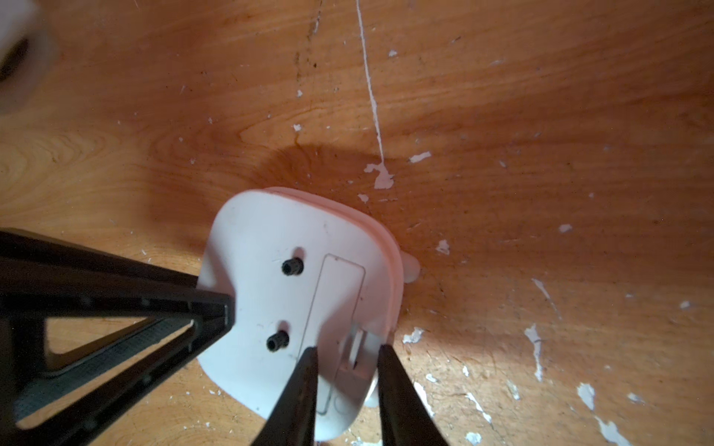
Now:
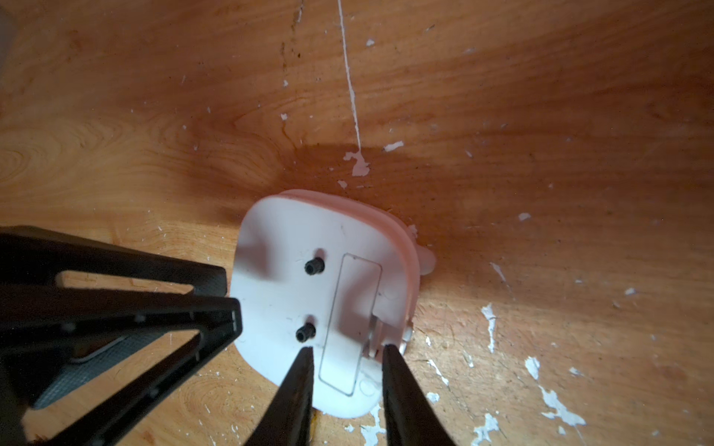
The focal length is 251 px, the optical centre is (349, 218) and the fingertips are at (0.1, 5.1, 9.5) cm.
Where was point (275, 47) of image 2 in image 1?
[288, 57]
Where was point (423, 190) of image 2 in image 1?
[454, 202]
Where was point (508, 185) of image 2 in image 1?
[546, 195]
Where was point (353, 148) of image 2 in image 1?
[375, 159]
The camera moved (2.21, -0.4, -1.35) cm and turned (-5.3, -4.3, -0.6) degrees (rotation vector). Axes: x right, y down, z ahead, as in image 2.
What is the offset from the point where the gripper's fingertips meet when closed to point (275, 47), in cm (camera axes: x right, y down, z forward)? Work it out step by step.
Same point in image 1: (288, 57)
Lens distortion: small
With the camera's turn undone = (288, 57) rotated by (5.3, 4.3, 0.6) degrees = (306, 24)
Shift in x = 306 − 275 = 31 px
Pixels from centre = 306 − 349 = -43 px
Depth = (focal length × move right − pixels from centre × move ahead) ÷ shift = (251 × 2.21 − (-43) × (-1.35)) ÷ 31 = (554.71 − 58.05) ÷ 31 = 496.66 ÷ 31 = 16.0 cm
Right of the camera ≈ -4.8 cm
Down from the camera ≈ -10.2 cm
Offset = (right, down, depth) − fingertips = (-4.8, -10.2, 16.0) − (0.1, 5.1, 9.5) = (-4.9, -15.3, 6.5) cm
Between the fingers? no
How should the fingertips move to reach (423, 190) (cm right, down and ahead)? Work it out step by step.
Same point in image 1: (454, 202)
Lens distortion: small
With the camera's turn undone = (454, 202) rotated by (5.3, 4.3, 0.6) degrees = (478, 179)
Shift in x = 478 − 423 = 55 px
Pixels from centre = 478 − 349 = 129 px
Depth = (focal length × move right − pixels from centre × move ahead) ÷ shift = (251 × 2.21 − 129 × (-1.35)) ÷ 55 = (554.71 − (-174.15)) ÷ 55 = 728.86 ÷ 55 = 13.3 cm
Right of the camera = (x − centre x) × depth ÷ focal length = (423 − 349) × 13.3 ÷ 251 = 3.9 cm
Down from the camera = (y − centre y) × depth ÷ focal length = (190 − 218) × 13.3 ÷ 251 = -1.5 cm
Offset = (right, down, depth) − fingertips = (3.9, -1.5, 13.3) − (0.1, 5.1, 9.5) = (3.8, -6.6, 3.8) cm
Between the fingers? no
